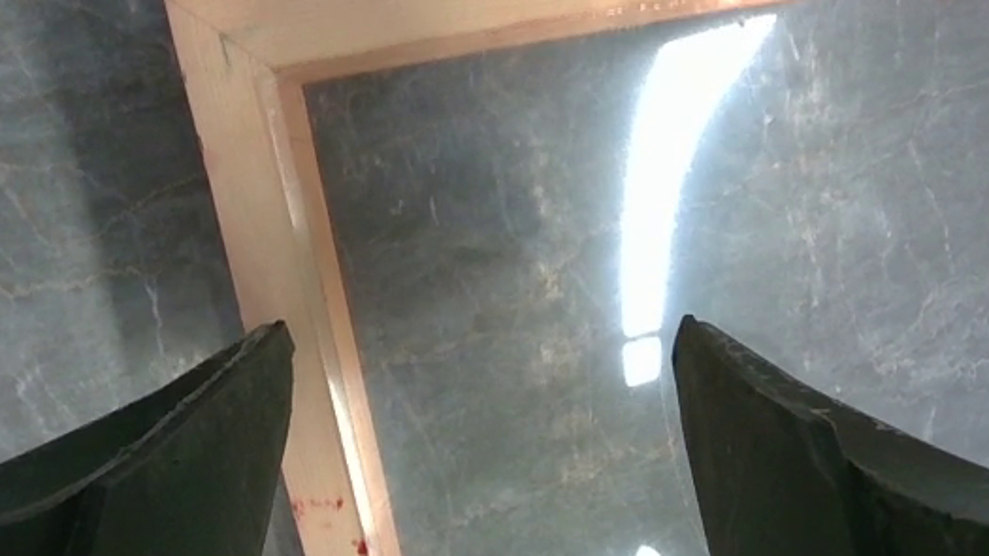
tool tip to the pane = 133 millimeters
